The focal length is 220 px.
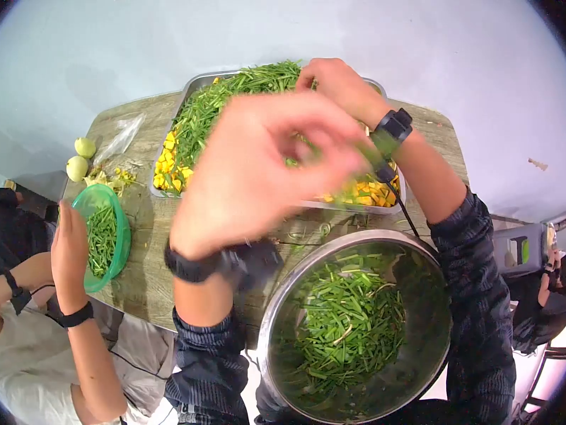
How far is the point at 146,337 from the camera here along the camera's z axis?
1.384 feet

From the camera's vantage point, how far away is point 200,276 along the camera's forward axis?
0.176m

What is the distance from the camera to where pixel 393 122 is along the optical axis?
0.212 m

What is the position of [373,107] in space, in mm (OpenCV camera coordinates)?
(110, -124, 221)

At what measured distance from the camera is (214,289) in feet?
0.700

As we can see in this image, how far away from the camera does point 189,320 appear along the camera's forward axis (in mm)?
224

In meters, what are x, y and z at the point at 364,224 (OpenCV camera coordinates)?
(0.151, 0.021, 0.383)

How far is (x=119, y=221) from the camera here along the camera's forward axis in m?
0.325

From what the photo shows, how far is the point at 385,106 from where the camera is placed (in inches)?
8.67

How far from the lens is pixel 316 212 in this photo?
0.389 meters

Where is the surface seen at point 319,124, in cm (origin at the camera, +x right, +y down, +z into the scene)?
(2.1, -5.1, 11.8)

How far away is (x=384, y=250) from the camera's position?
388 mm
